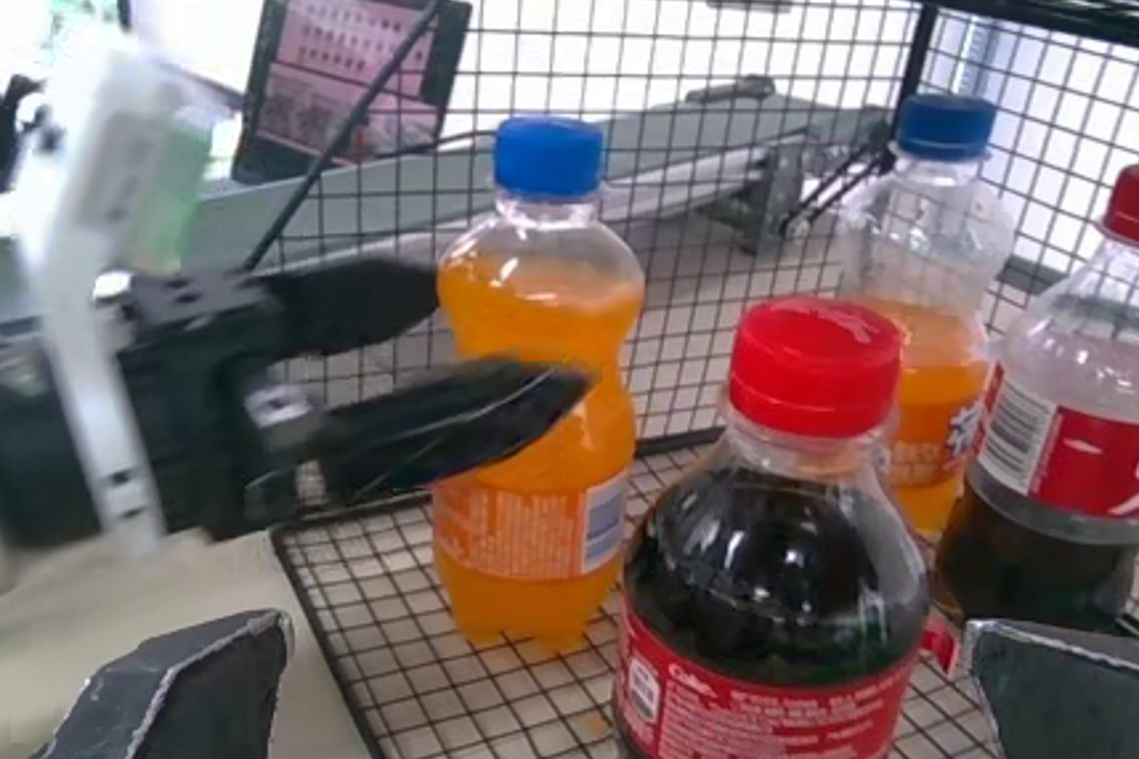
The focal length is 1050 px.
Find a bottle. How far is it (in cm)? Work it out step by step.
Position in the image: (771, 577)
Edge pixels: (626, 618), (917, 642)
Apparent size = √((917 - 626)² + (642 - 618)²) = 292 px
Actual size ≈ 6.0 cm
Distance = focal length · actual size / apparent size = 1050 · 6.0 / 292 = 21.6 cm
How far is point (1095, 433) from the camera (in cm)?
29.7
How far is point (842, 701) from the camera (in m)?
0.213
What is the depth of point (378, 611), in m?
0.353
